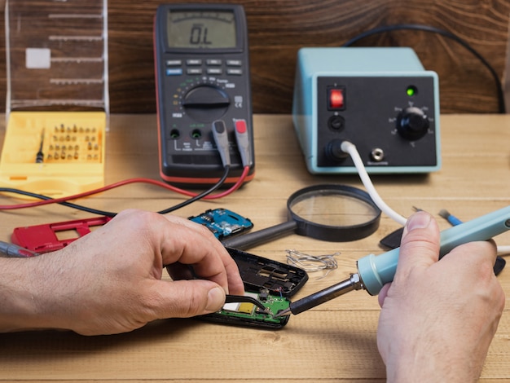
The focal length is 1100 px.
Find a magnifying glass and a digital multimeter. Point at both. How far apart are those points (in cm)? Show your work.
Magnifying glass: pixel (321, 217), depth ~ 100.6 cm
Digital multimeter: pixel (201, 90), depth ~ 108.7 cm
Offset in the image plane ~ 16.8 cm
Depth offset = 108.7 - 100.6 = 8.1 cm
Total distance = sqrt(offset in the image plane**2 + depth offset**2) = sqrt(16.8**2 + 8.1**2) = 18.7 cm
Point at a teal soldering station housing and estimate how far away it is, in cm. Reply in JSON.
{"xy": [366, 109], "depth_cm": 108.4}
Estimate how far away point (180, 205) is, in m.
1.022
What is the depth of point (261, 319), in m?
0.870
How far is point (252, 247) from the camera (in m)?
0.967
